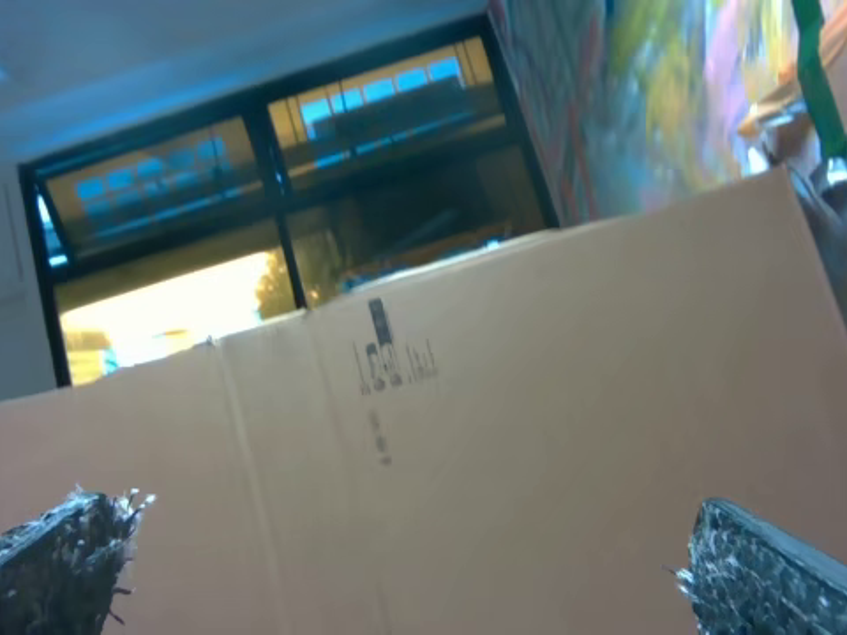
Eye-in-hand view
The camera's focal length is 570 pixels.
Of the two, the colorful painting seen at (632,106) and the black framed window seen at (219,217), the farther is the black framed window.
